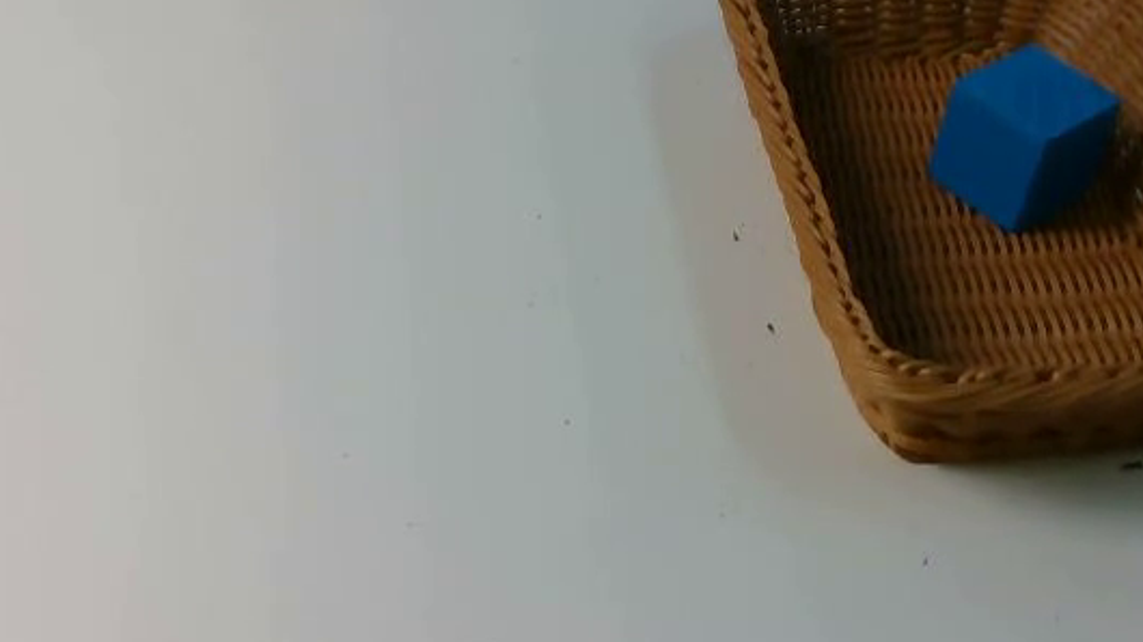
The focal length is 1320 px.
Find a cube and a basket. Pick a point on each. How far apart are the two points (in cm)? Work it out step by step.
Cube: at (1021, 136), depth ≈ 52.6 cm
Basket: at (809, 216), depth ≈ 48.6 cm
Offset in the image plane ≈ 9.7 cm
Depth offset = 52.6 − 48.6 = 4.0 cm
Distance = √(offset in the image plane² + depth offset²) = √(9.7² + 4.0²) = 10.5 cm
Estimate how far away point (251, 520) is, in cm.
46.7
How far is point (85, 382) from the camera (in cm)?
50.5
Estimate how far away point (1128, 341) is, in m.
0.52
